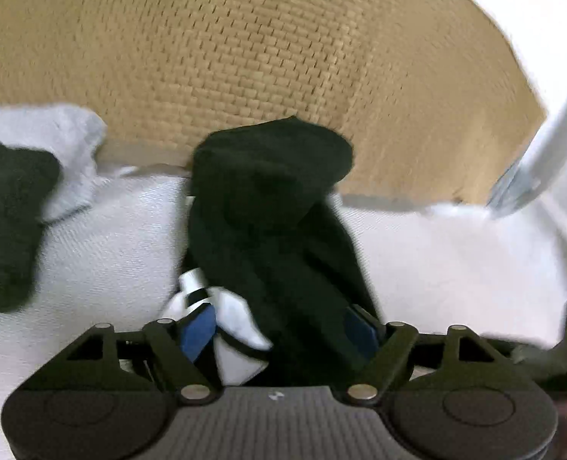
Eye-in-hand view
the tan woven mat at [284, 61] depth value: 0.290 m
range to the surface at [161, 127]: 0.287 m
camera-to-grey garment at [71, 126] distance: 0.187 m
